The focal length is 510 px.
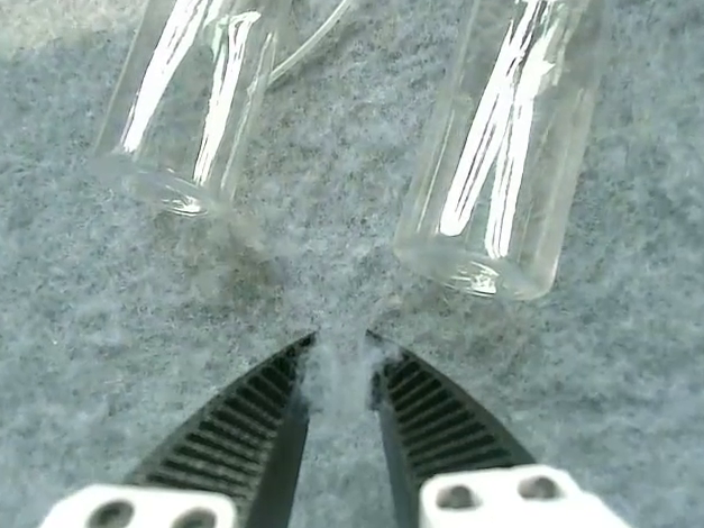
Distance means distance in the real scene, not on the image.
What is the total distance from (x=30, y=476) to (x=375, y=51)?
0.588 feet

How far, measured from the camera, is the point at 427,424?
0.327 ft

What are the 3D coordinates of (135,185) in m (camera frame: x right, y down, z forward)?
(-0.076, -0.028, 0.179)

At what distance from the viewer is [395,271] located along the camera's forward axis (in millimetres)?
158

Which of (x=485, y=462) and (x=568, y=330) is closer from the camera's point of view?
(x=485, y=462)

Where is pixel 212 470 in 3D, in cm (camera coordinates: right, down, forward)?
(-2.4, 3.5, 8.6)

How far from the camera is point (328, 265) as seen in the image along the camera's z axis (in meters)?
0.161

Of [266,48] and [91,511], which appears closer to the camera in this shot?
[91,511]

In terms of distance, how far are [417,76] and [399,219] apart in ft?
0.170

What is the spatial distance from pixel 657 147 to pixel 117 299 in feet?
0.585

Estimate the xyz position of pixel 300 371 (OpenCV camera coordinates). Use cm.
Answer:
(-1.2, 2.6, 12.1)

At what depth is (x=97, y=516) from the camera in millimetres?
73

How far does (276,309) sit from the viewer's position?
0.160m

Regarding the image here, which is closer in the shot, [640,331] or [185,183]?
[640,331]

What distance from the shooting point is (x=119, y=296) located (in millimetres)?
169

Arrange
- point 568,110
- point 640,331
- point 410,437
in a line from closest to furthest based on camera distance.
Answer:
point 410,437 < point 640,331 < point 568,110

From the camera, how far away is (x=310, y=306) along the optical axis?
0.520 feet

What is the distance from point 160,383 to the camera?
6.25 inches

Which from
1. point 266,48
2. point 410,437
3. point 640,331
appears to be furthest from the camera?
point 266,48

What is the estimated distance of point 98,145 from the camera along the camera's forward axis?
18.6cm

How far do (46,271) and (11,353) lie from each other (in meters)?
0.029

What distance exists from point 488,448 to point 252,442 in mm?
43
